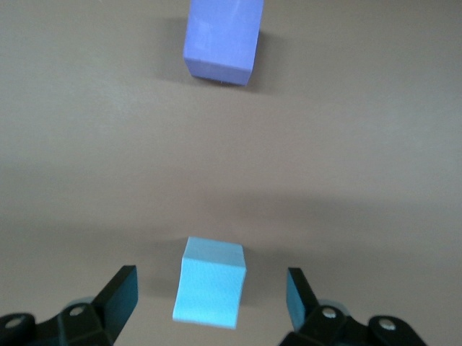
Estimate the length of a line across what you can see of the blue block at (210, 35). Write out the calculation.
Real span ~ 6.0 cm
Endpoints: (186, 32), (256, 43)
Apparent span = sqrt((256 - 186)**2 + (43 - 32)**2) = 71 px
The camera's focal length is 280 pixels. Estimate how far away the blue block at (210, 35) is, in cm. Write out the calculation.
Depth = focal length * real span / apparent span = 280 * 6.0 / 71 = 23.7 cm
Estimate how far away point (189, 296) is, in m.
0.255
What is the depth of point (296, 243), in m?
0.315
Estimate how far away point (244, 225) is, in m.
0.310
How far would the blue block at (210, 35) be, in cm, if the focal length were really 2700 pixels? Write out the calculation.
Depth = focal length * real span / apparent span = 2700 * 6.0 / 71 = 228.2 cm
